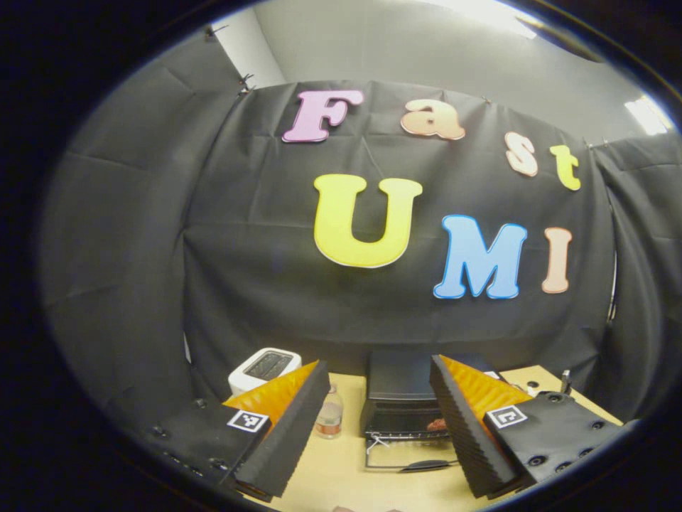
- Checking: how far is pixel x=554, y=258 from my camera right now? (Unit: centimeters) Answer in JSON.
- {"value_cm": 62.8}
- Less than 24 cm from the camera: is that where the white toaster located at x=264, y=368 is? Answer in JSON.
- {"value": false}
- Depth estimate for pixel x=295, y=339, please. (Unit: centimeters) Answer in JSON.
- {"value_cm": 74.4}
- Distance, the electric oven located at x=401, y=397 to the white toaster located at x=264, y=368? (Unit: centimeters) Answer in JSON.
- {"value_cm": 33.5}
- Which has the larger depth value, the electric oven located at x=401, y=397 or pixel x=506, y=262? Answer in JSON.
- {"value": "pixel x=506, y=262"}
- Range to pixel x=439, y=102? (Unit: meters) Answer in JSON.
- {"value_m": 0.675}
